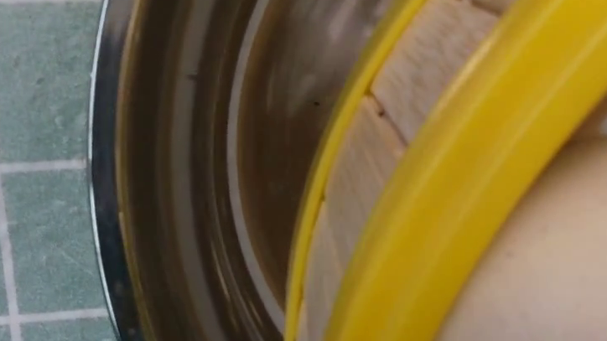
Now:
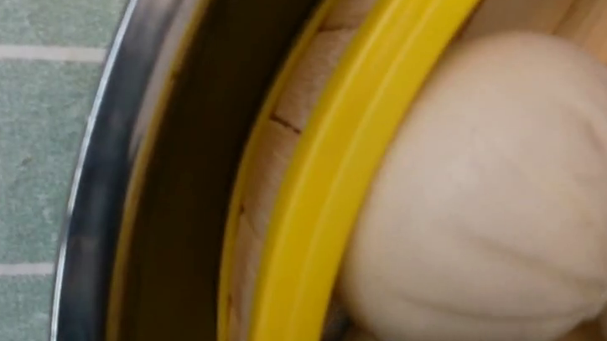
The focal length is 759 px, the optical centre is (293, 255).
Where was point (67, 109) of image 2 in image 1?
[68, 38]
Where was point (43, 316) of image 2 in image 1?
[60, 203]
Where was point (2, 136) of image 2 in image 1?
[21, 63]
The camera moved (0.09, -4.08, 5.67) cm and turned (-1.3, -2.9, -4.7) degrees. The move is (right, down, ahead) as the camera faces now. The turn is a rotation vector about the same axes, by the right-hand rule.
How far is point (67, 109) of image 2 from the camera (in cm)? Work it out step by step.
Same point in image 1: (68, 38)
Lens distortion: small
With the camera's turn undone = (68, 38) rotated by (1.3, 2.9, 4.7) degrees = (127, 6)
Shift in y = 6 - 109 = -103 px
Pixels from centre = 6 - 255 = -249 px
Depth = (focal length × move down - pixels from centre × move ahead) / shift = (759 × (-4.08) - (-249) × 5.67) / (-103) = (-3096.72 - (-1411.83)) / (-103) = -1684.89 / (-103) = 16.4 cm
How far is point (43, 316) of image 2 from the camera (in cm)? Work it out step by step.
Same point in image 1: (60, 203)
Lens distortion: small
With the camera's turn undone = (60, 203) rotated by (1.3, 2.9, 4.7) degrees = (107, 169)
Shift in y = 169 - 316 = -147 px
Pixels from centre = 169 - 255 = -86 px
Depth = (focal length × move down - pixels from centre × move ahead) / shift = (759 × (-4.08) - (-86) × 5.67) / (-147) = (-3096.72 - (-487.62)) / (-147) = -2609.1 / (-147) = 17.7 cm
